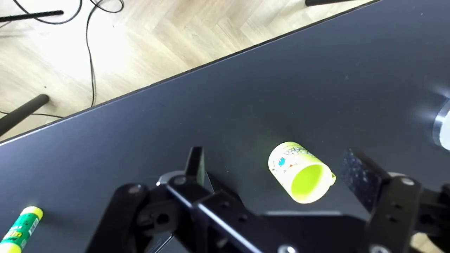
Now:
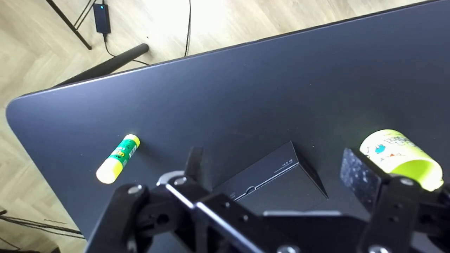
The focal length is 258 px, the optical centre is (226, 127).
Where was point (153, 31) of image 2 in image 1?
[50, 79]
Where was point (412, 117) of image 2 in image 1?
[301, 128]
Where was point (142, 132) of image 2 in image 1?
[43, 201]
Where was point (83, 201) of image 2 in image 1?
out of view
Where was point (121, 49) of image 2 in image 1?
[15, 104]
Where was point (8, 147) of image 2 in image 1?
out of view
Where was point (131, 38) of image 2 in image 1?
[25, 91]
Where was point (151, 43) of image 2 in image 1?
[51, 92]
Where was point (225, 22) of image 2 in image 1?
[131, 60]
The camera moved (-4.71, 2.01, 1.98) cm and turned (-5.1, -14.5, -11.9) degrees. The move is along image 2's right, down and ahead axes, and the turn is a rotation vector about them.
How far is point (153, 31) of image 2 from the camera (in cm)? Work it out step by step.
In image 1: (50, 79)
Lens distortion: small
Corrected for the turn = (50, 79) rotated by (5.1, 14.5, 11.9) degrees = (144, 36)
Shift in x = 144 - 153 = -9 px, too small to triangulate
Depth by eye: about 119.3 cm
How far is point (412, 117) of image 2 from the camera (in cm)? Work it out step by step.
In image 1: (301, 128)
Lens distortion: small
Corrected for the turn = (301, 128) rotated by (5.1, 14.5, 11.9) degrees = (379, 128)
Shift in x = 379 - 412 = -33 px
Pixels from centre = 379 - 226 = 153 px
Depth = (focal length * move right - pixels from centre * move ahead) / shift = (258 * (-4.71) - 153 * 1.98) / (-33) = (-1215.18 - 302.94) / (-33) = -1518.12 / (-33) = 46.0 cm
